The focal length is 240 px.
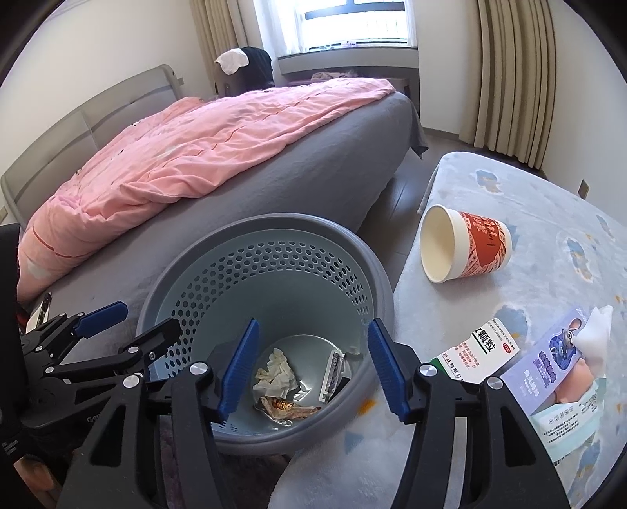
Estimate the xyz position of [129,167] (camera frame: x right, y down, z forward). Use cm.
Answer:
(-46.2, -23.6, 43.4)

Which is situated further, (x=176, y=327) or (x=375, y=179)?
(x=375, y=179)

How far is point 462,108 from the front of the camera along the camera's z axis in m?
1.288

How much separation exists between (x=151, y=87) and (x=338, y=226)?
2.377 metres

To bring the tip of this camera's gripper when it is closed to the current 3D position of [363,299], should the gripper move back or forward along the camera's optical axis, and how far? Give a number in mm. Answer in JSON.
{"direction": "forward", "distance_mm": 118}

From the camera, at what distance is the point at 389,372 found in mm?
83

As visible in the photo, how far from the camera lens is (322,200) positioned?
18.64 inches

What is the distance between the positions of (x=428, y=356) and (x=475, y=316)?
6.3 centimetres

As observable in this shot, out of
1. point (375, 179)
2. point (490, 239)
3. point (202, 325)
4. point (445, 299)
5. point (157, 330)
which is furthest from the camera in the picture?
point (375, 179)

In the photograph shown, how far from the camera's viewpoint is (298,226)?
29.0 cm

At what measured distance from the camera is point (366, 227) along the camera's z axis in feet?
3.303

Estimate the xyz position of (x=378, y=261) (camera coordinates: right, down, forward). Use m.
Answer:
(0.059, 0.000, 0.219)

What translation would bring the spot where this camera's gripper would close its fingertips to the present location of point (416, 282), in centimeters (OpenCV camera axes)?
(9.8, -1.7, 9.1)

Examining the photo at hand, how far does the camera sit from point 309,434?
0.128 metres

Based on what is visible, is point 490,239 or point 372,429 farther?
point 490,239

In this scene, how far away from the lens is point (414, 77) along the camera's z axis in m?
1.446

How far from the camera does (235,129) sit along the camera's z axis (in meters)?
0.463

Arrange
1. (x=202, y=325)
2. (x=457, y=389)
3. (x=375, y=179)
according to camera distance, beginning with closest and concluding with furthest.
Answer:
(x=457, y=389) → (x=202, y=325) → (x=375, y=179)

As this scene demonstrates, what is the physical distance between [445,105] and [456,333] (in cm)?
194.8

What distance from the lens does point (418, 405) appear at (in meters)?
0.062

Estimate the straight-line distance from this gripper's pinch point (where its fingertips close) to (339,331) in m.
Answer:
0.276

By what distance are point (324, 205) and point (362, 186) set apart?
18.2 centimetres

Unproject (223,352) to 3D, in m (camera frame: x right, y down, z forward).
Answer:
(-0.037, 0.037, 0.089)

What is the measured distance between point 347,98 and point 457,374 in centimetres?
72.2

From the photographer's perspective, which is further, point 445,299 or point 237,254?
point 237,254

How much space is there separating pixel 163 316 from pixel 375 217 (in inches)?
37.63

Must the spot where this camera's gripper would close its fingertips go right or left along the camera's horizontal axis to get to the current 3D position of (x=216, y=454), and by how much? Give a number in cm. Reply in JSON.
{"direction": "left", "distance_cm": 2.7}
